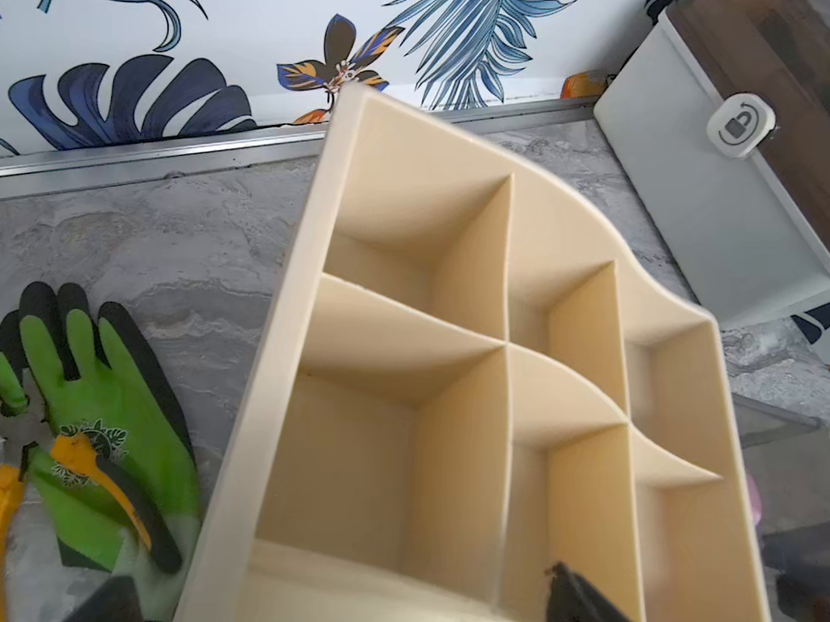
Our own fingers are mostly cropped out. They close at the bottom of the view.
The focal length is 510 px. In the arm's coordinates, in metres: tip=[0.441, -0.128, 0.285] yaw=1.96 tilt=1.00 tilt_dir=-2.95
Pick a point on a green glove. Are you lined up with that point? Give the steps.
Green glove: pixel (105, 393)
Where the gripper would land if lowered vertically: (230, 612)
Offset right in the picture ≈ -0.097 m
Offset up in the picture ≈ 0.123 m
Picture right, in the arm's axes = (cos(yaw), sin(yaw)) = (cos(1.96), sin(1.96)) = (-0.379, 0.925)
Picture up, in the arm's axes = (-sin(yaw), cos(yaw)) = (-0.925, -0.379)
Move = offset right · picture right + offset up · picture up = -0.097 · (-0.379, 0.925) + 0.123 · (-0.925, -0.379) = (-0.077, -0.136) m
Goal = tip + move = (0.441, -0.128) + (-0.077, -0.136) = (0.364, -0.264) m
Distance to move = √((-0.077)² + (-0.136)²) = 0.156 m
Lined up (within 0.02 m)? 0.156 ≥ 0.02, so no
